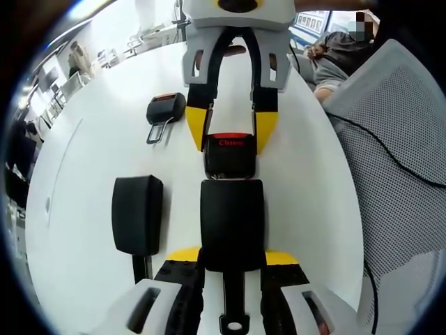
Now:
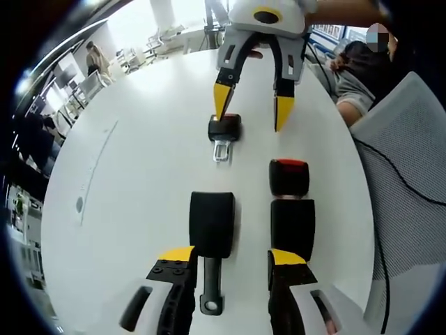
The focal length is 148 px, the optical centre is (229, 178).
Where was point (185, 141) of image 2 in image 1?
[128, 129]
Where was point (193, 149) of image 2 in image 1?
[133, 135]
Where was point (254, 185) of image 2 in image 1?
[189, 169]
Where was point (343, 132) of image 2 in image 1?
[312, 106]
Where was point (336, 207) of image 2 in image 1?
[305, 193]
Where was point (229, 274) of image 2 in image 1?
hidden
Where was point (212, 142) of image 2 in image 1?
[152, 126]
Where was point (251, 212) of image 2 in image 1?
[183, 201]
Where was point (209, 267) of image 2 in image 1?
[138, 267]
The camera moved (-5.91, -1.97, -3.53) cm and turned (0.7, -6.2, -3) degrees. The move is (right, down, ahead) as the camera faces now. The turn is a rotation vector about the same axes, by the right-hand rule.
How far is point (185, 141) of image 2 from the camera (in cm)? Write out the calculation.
Same point in image 1: (128, 129)
Lens distortion: too large to triangulate
Estimated depth ~ 23.4 cm
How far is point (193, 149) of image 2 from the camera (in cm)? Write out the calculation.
Same point in image 1: (133, 135)
Lens distortion: too large to triangulate
Estimated depth ~ 22.6 cm
